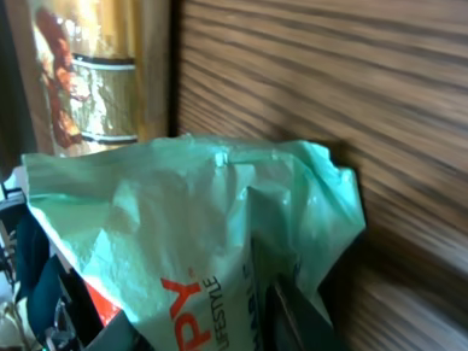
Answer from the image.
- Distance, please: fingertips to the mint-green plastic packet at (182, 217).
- 28 millimetres
